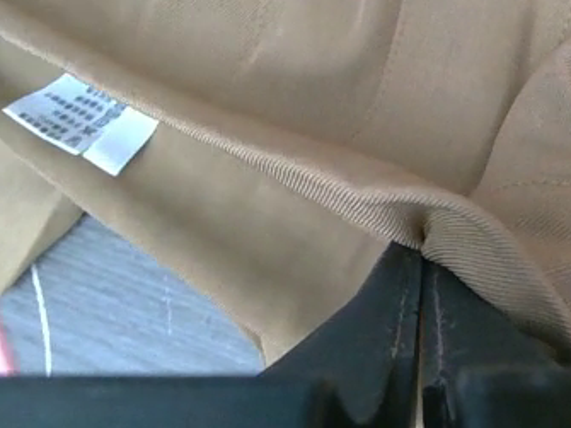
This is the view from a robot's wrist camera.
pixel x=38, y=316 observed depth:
0.29 m
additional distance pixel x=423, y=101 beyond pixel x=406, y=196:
0.05 m
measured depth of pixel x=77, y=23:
0.25 m
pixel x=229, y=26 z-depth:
0.22 m
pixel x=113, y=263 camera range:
0.28 m
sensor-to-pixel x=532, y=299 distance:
0.11 m
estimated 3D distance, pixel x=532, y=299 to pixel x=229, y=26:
0.14 m
